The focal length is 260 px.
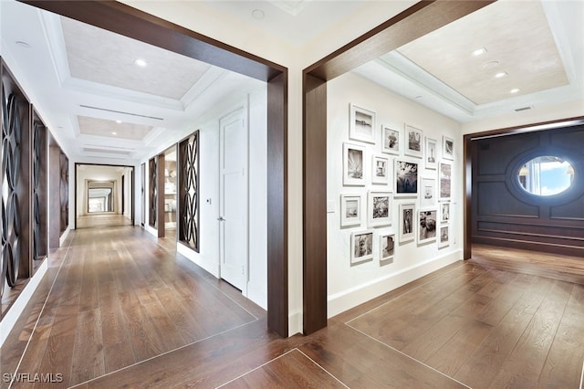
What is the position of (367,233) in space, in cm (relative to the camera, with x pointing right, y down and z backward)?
(93, 48, -317)

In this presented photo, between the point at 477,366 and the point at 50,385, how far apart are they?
3067 mm

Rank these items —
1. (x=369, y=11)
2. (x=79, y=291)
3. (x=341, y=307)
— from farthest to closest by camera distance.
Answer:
(x=79, y=291), (x=341, y=307), (x=369, y=11)

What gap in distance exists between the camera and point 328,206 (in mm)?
2715

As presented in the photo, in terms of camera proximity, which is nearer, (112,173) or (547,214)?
(547,214)

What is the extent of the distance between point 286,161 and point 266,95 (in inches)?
35.3

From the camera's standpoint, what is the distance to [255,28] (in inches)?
84.8

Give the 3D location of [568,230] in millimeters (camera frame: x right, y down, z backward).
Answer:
(5966, 776, -5547)

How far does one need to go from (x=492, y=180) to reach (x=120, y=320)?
8.14 meters

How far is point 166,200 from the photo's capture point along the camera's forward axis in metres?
9.85

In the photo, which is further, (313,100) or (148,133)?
(148,133)

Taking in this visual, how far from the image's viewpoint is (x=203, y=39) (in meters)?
1.84

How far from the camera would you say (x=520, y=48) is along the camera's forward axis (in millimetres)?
2760

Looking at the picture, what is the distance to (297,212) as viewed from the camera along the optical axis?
239 cm

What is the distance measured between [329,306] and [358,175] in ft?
4.93

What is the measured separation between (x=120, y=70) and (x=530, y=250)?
8604mm

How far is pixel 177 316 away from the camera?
9.01 ft

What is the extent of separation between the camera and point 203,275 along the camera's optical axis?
13.5 ft

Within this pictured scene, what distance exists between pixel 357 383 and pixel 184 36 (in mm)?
2668

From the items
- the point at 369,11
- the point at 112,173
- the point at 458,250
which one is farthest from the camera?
the point at 112,173

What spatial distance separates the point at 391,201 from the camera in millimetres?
3553

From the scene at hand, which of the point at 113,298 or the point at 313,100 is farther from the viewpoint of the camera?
the point at 113,298

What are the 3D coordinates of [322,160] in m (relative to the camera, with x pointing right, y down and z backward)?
(0.29, -0.33, -2.48)
